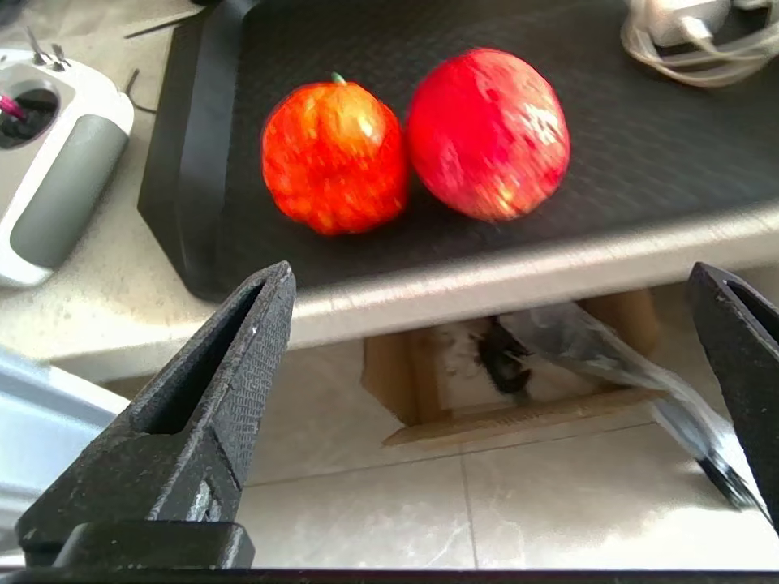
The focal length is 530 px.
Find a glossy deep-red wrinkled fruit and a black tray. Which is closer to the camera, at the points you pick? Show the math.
Glossy deep-red wrinkled fruit: at (485, 126), depth ≈ 24.1 cm
Black tray: at (684, 151), depth ≈ 29.9 cm
Comparison: 24.1 < 29.9
Answer: glossy deep-red wrinkled fruit
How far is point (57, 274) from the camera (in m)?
0.342
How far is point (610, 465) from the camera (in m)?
1.034
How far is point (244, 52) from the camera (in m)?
0.417
